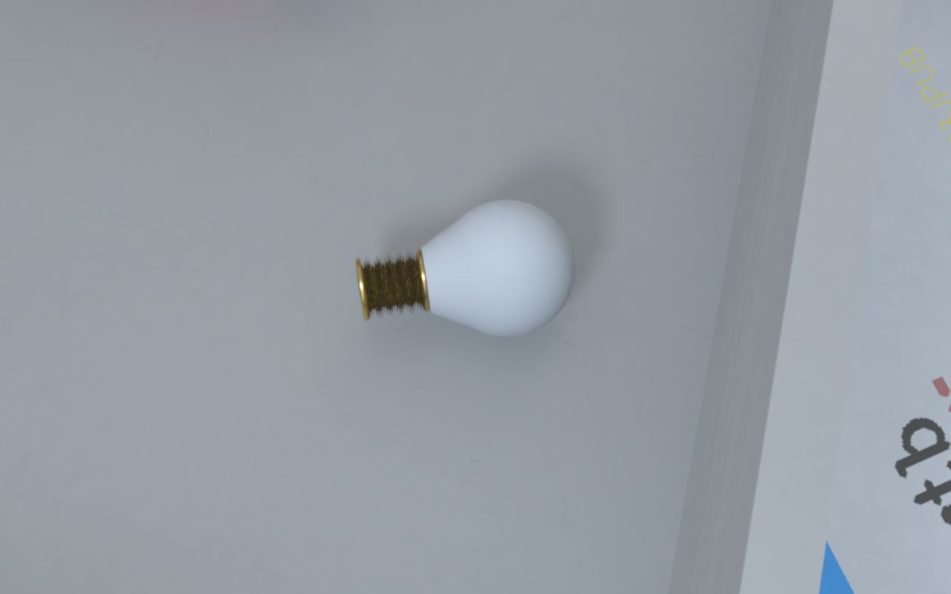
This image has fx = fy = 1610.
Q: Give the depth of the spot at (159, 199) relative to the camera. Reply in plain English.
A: Depth: 360 millimeters.
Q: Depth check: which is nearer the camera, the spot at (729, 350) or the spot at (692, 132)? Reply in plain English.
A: The spot at (729, 350) is nearer the lens.
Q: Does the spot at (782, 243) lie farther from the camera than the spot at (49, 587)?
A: no
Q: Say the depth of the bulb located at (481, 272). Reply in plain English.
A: Roughly 325 millimeters from the viewpoint.
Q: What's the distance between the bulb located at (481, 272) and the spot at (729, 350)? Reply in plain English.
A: About 54 millimeters.
